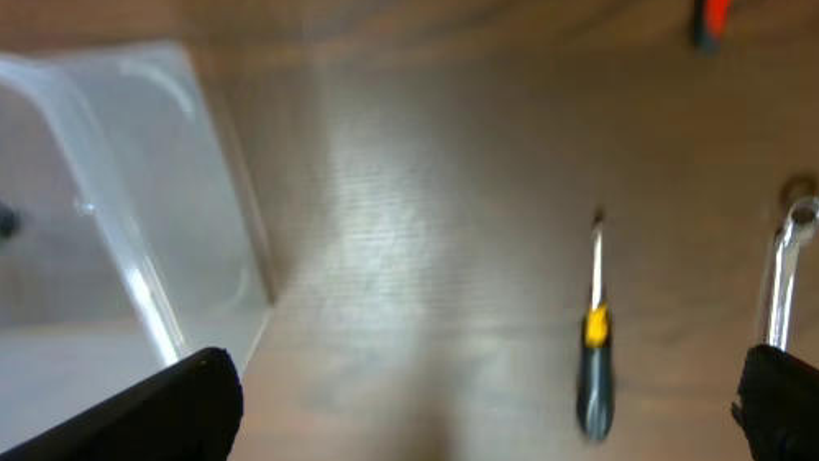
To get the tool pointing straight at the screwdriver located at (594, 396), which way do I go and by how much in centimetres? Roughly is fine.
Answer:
7 centimetres to the right and 17 centimetres down to line up with the screwdriver.
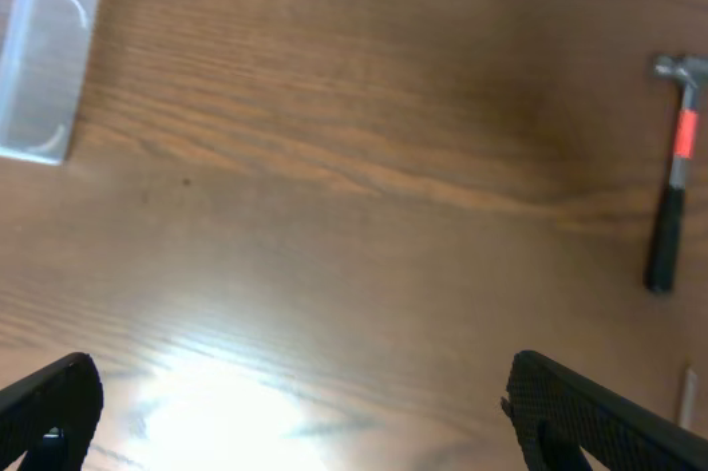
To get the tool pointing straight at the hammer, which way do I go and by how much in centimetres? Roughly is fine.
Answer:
31 centimetres to the right and 4 centimetres up to line up with the hammer.
